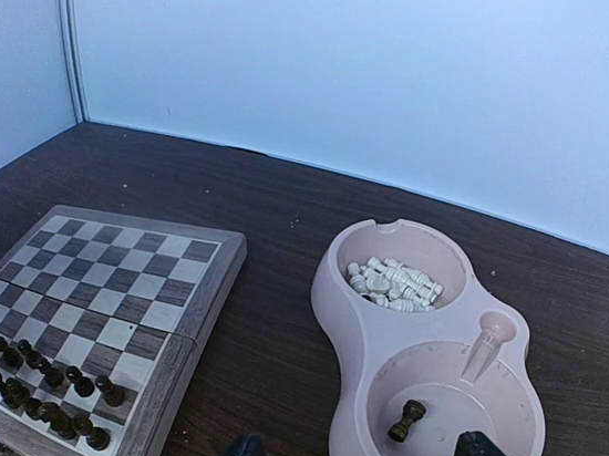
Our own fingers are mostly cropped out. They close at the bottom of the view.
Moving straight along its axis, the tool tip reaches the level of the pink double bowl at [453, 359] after 161 millimetres.
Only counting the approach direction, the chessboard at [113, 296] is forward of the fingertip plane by 192 millimetres.
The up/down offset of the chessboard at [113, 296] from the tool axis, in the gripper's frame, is 67 millimetres down.
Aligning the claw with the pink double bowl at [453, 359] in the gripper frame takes 76 millimetres to the right and 101 millimetres down.
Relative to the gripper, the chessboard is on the left.
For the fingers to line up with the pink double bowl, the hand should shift 76 millimetres to the right.
